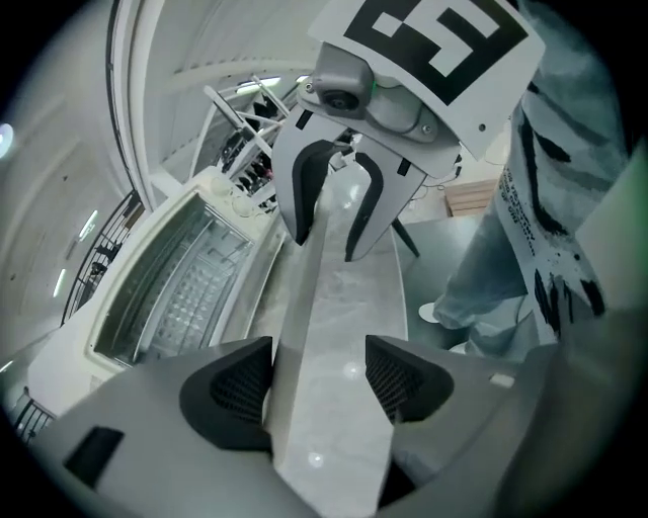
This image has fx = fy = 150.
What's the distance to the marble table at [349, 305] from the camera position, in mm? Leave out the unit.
198
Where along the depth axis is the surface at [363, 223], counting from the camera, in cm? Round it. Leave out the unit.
11
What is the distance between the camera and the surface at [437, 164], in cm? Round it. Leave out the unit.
7
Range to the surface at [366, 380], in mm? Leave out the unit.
132
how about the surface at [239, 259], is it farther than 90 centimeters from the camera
No
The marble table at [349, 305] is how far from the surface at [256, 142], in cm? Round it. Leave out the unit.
129
